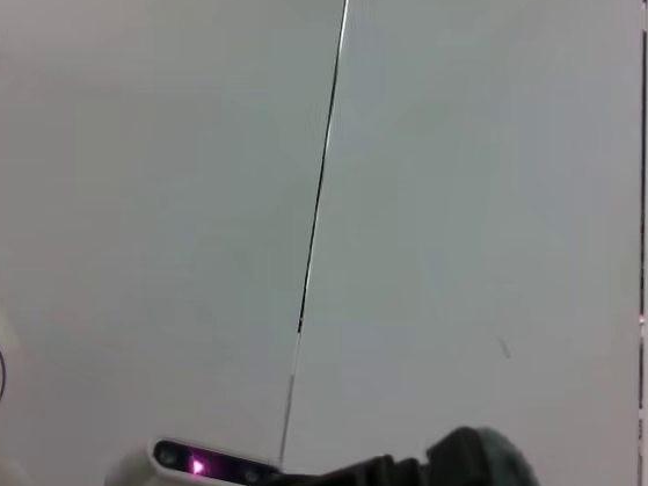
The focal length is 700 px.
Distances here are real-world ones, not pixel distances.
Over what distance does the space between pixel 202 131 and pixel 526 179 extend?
35.9cm

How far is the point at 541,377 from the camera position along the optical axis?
75.6 cm

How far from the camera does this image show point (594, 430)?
2.486ft

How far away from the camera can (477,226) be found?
0.76 metres

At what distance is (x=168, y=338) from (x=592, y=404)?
1.499ft

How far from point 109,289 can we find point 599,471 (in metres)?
0.54

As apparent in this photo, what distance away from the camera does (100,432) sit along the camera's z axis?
67.5 centimetres

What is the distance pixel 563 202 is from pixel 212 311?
406 mm

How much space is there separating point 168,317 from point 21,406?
15.0cm

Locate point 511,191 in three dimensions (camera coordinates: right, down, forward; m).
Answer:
(0.209, -0.057, 0.775)

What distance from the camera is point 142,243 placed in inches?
27.46

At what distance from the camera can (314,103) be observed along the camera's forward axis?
29.26 inches

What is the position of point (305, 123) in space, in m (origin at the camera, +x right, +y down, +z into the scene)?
(-0.019, -0.126, 0.738)

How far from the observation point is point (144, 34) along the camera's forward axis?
715mm

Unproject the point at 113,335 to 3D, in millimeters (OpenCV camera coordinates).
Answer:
(-201, 89, 684)

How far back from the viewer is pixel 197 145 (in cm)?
71.1

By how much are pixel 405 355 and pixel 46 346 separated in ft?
1.14

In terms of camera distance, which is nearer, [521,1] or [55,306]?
[55,306]

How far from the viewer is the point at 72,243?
26.84 inches
